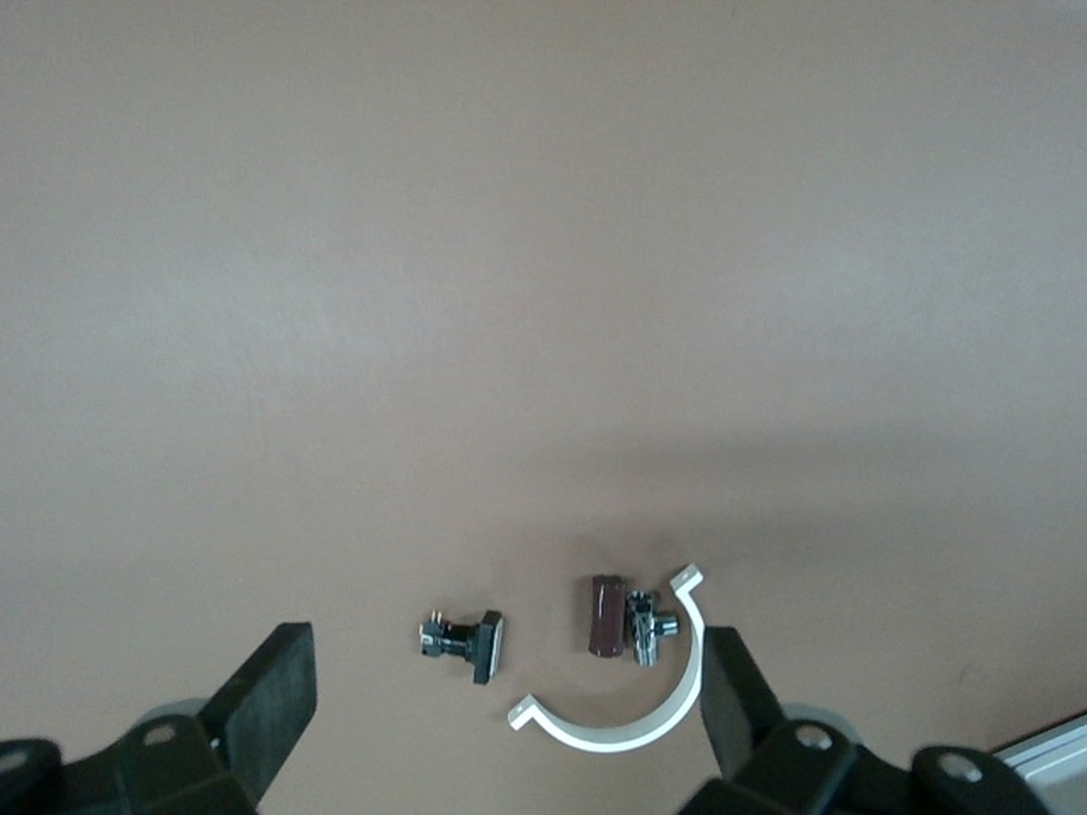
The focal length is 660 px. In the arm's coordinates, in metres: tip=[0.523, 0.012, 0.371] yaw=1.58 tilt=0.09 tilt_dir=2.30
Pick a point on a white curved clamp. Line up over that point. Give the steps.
White curved clamp: pixel (629, 737)
Spot straight below the gripper: (505, 479)
Offset right in the image ≈ 0.098 m
Offset up in the image ≈ -0.217 m
Image right, in the arm's axes = (cos(yaw), sin(yaw)) = (cos(1.58), sin(1.58)) = (-0.009, 1.000)
Image up, in the arm's axes = (-sin(yaw), cos(yaw)) = (-1.000, -0.009)
Move = offset right · image right + offset up · image up = 0.098 · (-0.009, 1.000) + (-0.217) · (-1.000, -0.009) = (0.216, 0.100) m
Target = tip + move = (0.523, 0.012) + (0.216, 0.100) = (0.739, 0.112) m
Distance to move = √(0.216² + 0.100²) = 0.238 m
Lined up before the move (within 0.02 m)? 0.238 ≥ 0.02, so no
